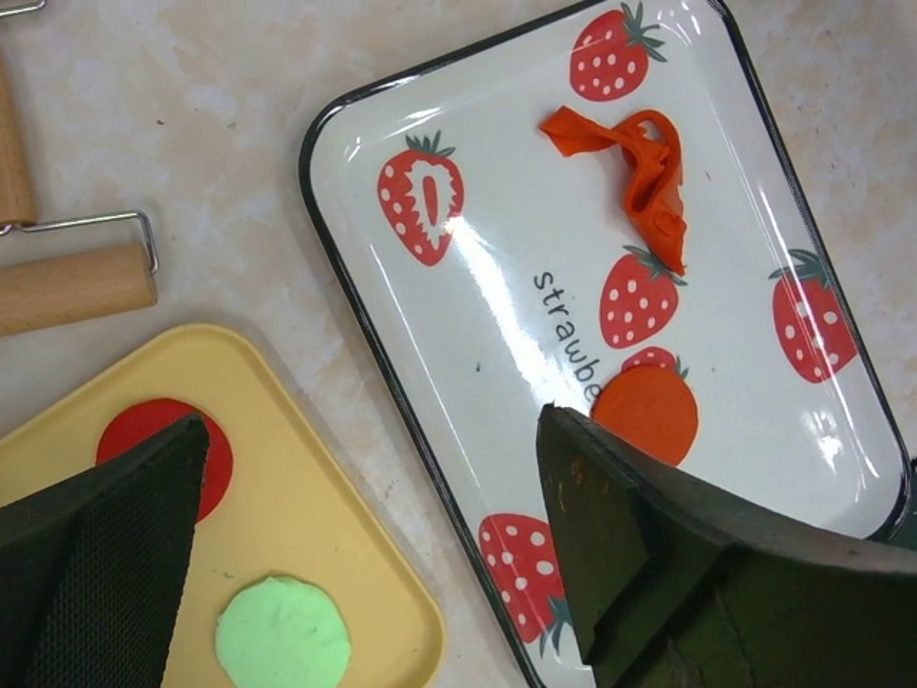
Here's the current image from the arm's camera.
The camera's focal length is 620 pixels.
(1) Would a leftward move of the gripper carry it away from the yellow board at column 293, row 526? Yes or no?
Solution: No
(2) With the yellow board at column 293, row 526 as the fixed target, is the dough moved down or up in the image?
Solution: up
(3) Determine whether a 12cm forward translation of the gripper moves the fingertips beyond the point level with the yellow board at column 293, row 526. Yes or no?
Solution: Yes
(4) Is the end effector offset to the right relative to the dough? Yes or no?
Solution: Yes
